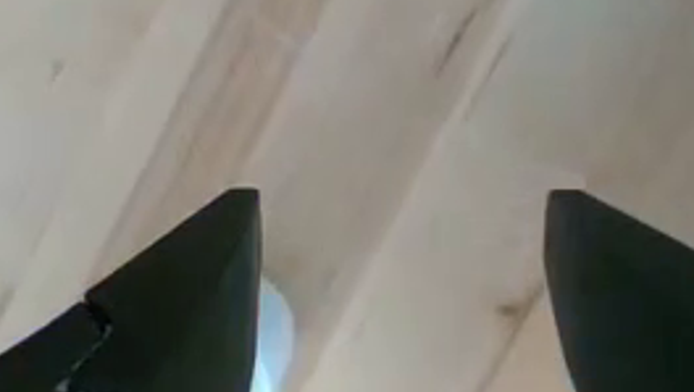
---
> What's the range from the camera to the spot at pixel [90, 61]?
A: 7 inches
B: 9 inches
B
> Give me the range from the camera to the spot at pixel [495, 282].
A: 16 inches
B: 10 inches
B
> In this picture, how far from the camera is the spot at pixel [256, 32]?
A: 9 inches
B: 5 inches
A
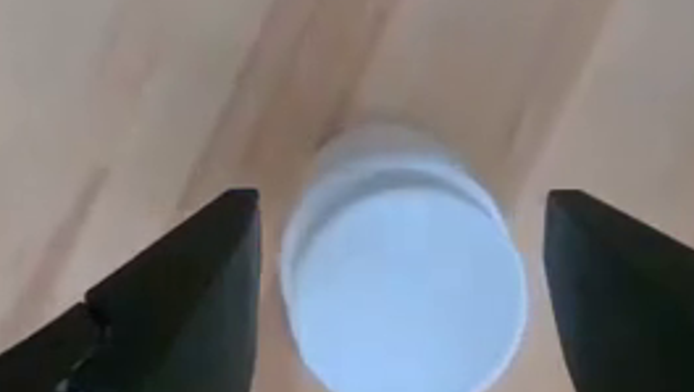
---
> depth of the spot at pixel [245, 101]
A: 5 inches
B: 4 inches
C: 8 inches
C
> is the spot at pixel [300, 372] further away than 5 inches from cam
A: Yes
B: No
A
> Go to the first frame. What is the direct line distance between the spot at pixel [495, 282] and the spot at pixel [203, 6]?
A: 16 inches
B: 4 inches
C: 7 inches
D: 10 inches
B
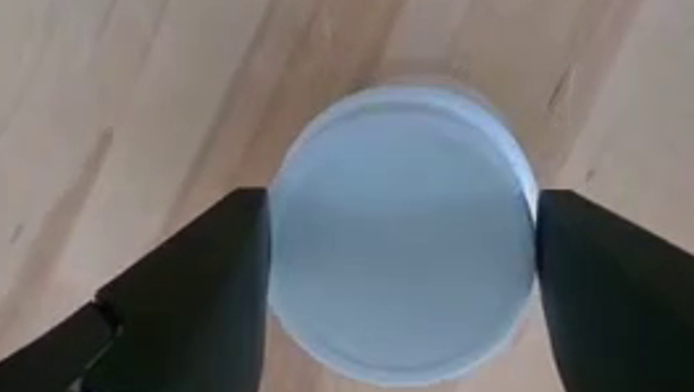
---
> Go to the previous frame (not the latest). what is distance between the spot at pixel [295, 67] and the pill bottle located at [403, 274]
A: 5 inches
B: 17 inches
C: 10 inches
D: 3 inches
D
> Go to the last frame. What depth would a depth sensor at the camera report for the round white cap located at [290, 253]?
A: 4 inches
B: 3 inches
A
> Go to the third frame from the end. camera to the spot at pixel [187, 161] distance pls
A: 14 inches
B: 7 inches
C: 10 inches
C
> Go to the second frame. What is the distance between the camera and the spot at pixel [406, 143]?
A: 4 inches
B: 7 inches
B
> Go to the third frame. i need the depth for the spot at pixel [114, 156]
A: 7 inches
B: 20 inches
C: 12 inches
A
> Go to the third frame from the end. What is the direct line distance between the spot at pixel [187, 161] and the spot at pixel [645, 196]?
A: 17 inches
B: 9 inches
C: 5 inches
C
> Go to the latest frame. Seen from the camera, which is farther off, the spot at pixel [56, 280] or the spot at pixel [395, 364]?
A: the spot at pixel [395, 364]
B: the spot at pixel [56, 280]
B
